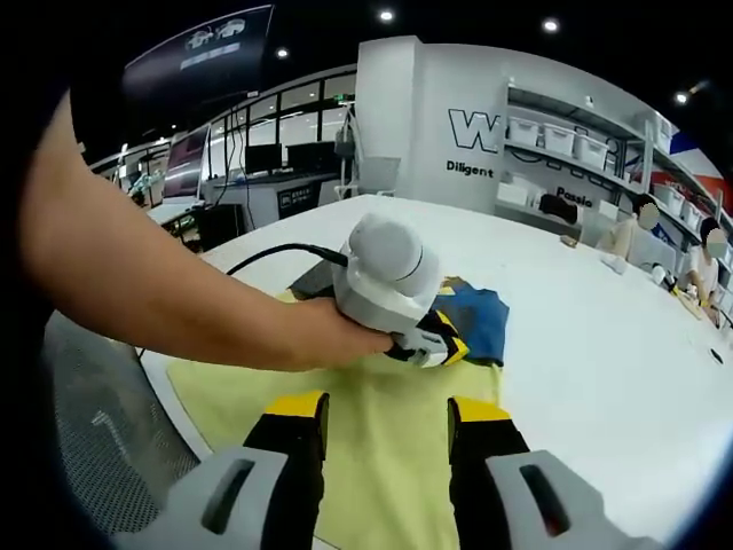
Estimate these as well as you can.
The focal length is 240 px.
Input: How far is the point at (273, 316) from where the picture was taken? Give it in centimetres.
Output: 14.0 centimetres
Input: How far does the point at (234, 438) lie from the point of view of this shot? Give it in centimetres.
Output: 16.4 centimetres
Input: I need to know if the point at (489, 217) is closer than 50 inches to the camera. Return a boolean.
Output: true
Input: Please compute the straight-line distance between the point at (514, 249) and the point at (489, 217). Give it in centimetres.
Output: 40.5 centimetres
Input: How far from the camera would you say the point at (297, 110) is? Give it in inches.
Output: 122.5 inches
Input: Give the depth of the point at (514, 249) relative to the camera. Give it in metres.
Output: 0.632 metres
